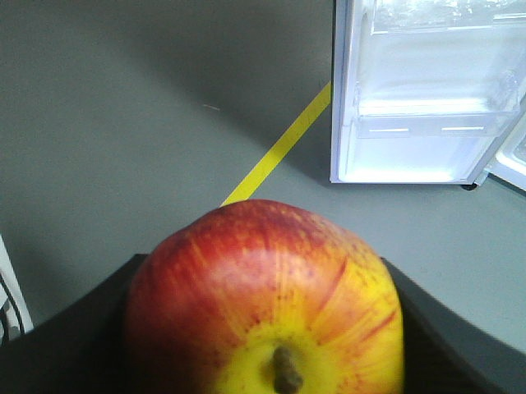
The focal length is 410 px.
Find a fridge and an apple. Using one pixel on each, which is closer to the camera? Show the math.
Fridge: at (430, 71), depth ≈ 75.5 cm
Apple: at (264, 299), depth ≈ 8.6 cm
Depths: 8.6 < 75.5
Answer: apple
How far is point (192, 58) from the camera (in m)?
1.581
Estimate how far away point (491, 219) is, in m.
1.142
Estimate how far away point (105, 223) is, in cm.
129.8
